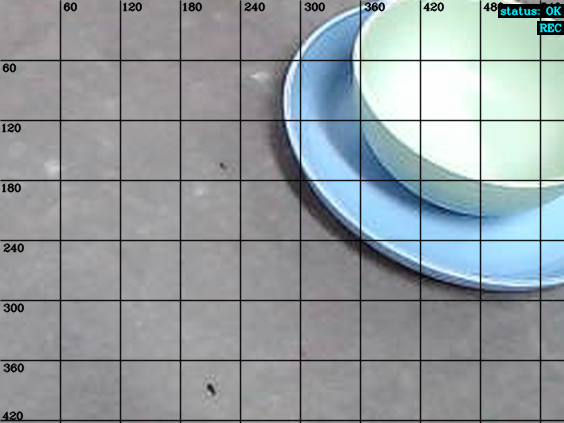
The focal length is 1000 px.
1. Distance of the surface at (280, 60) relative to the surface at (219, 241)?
The straight-line distance between the surface at (219, 241) and the surface at (280, 60) is 13.1 cm.
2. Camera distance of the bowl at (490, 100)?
Seen from the camera, the bowl at (490, 100) lies at a depth of 53.7 cm.
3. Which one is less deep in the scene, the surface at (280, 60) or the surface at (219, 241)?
The nearer to the camera, of the surface at (280, 60) and the surface at (219, 241), is the surface at (219, 241).
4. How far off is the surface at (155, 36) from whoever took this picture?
The distance between the lens and the surface at (155, 36) is 54.7 cm.
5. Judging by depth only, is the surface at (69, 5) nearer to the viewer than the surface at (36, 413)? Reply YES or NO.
NO
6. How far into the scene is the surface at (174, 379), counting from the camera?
Looking through the camera, the surface at (174, 379) is about 42.1 cm away.
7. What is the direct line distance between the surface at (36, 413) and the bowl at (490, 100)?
The surface at (36, 413) and the bowl at (490, 100) sit about 28.3 cm from each other.
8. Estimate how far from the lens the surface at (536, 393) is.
In camera coordinates, the surface at (536, 393) has a depth of 44.3 cm.
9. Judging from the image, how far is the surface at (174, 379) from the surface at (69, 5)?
The actual distance between the surface at (174, 379) and the surface at (69, 5) is close to 23.5 cm.
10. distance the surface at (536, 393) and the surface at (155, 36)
The direct distance between the surface at (536, 393) and the surface at (155, 36) works out to 27.4 cm.
